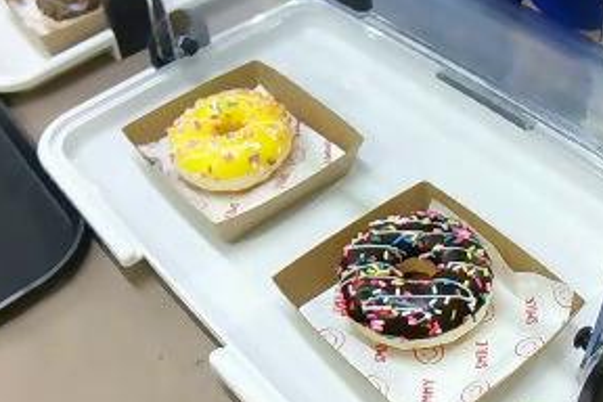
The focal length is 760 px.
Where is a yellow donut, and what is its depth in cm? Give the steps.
Position in the image: (231, 139)
Edge pixels: (170, 141), (292, 141)
Size in the image = 292 - 170 = 122 px
True size ≈ 9.1 cm
Distance = focal length * true size / size in the image = 760 * 9.1 / 122 = 56.7 cm
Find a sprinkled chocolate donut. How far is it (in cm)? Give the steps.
Position in the image: (417, 271)
Edge pixels: (339, 294), (490, 267)
Size in the image = sqrt((490 - 339)^2 + (294 - 267)^2) = 153 px
True size ≈ 9.1 cm
Distance = focal length * true size / size in the image = 760 * 9.1 / 153 = 45.2 cm
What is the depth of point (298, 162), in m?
0.558
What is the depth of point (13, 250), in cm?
52.6
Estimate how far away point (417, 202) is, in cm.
49.9
